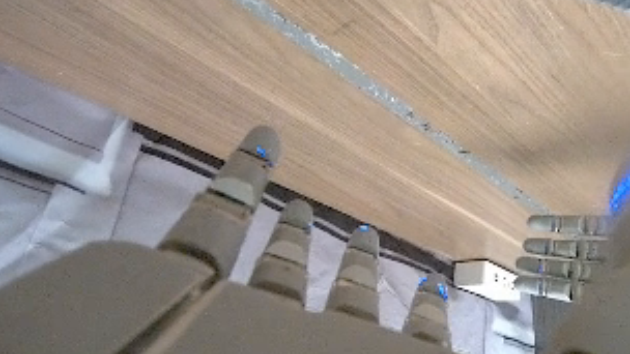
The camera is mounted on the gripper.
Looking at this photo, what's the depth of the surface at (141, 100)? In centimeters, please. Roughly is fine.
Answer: Roughly 50 cm from the viewpoint.
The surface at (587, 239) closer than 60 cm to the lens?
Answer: Yep.
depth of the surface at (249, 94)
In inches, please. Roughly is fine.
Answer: It's about 18 in away.
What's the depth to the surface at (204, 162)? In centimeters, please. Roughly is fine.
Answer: Close to 59 cm.
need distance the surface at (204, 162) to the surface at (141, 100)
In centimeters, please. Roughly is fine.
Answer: It's about 11 cm.
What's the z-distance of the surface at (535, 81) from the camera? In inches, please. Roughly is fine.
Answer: Roughly 13 in.
